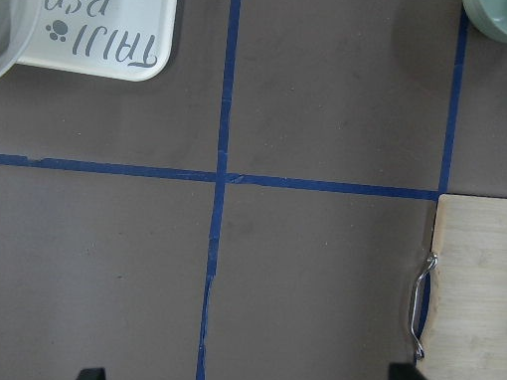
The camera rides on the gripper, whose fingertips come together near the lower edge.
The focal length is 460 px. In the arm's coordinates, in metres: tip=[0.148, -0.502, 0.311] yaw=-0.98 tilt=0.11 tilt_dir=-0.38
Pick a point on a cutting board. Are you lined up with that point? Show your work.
Cutting board: at (473, 338)
Spot straight below the gripper: (195, 250)
Offset right in the image ~ 0.298 m
Offset up in the image ~ -0.105 m
Image right, in the arm's axes = (cos(yaw), sin(yaw)) = (cos(-0.98), sin(-0.98)) = (0.557, -0.830)
Image up, in the arm's axes = (-sin(yaw), cos(yaw)) = (0.830, 0.557)
Move = offset right * image right + offset up * image up = 0.298 * (0.557, -0.830) + (-0.105) * (0.830, 0.557) = (0.079, -0.306) m
Goal = tip + move = (0.148, -0.502) + (0.079, -0.306) = (0.227, -0.808) m
Length of the move = sqrt(0.079**2 + (-0.306)**2) = 0.316 m
Lined up (within 0.02 m)? 0.316 >= 0.02, so no
